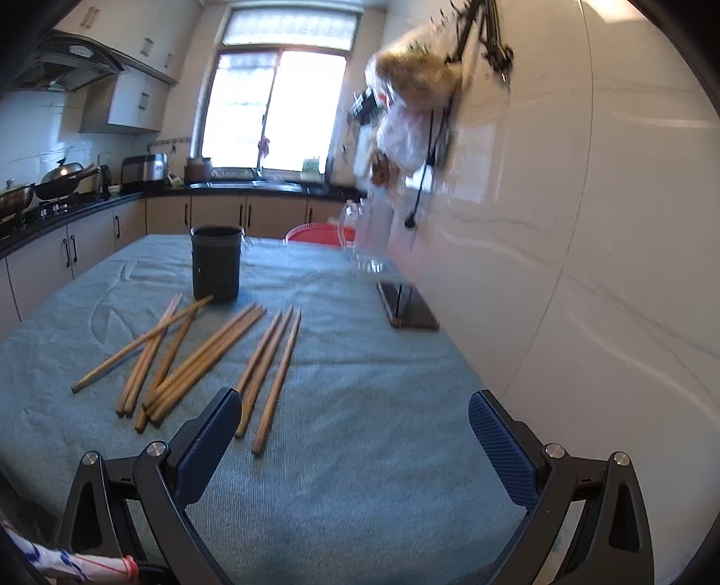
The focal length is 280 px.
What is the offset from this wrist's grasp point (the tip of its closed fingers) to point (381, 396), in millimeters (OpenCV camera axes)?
(26, 49, 141)

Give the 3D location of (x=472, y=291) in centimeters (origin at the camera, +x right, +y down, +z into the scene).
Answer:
(24.2, -4.1, 53.5)

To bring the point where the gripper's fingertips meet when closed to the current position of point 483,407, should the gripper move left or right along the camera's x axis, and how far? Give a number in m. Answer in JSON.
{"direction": "right", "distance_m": 0.049}

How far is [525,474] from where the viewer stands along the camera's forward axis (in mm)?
60

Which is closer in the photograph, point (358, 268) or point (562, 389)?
point (562, 389)

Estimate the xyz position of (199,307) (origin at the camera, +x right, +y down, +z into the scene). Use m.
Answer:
(-0.217, -0.006, 0.343)

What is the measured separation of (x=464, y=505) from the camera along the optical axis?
0.165 m

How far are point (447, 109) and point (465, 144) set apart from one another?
0.175m

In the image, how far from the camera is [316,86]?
64.03 inches

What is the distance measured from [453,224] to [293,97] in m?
1.930

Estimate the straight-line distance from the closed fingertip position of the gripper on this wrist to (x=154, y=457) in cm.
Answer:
9.4

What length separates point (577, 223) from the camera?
0.276m

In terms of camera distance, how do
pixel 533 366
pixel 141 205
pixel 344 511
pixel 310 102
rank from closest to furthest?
pixel 344 511 → pixel 533 366 → pixel 141 205 → pixel 310 102

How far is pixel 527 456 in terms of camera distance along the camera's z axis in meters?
0.063

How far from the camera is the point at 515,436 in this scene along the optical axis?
0.073 m

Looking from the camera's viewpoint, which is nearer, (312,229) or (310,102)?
(312,229)

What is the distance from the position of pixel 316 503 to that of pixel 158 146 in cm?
255.2

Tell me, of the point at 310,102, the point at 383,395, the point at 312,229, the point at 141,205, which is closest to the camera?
the point at 383,395

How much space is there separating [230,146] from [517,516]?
2472 mm

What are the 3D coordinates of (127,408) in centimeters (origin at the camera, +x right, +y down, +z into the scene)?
(-20.0, 8.5, 17.0)

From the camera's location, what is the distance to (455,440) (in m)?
0.228

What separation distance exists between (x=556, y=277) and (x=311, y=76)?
2290mm

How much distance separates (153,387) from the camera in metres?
0.203

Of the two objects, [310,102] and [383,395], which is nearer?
[383,395]

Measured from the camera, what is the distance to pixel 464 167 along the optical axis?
21.94 inches

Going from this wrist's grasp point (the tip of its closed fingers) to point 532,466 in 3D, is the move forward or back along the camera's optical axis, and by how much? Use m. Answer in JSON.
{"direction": "back", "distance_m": 0.070}

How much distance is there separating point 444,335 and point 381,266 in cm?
28.4
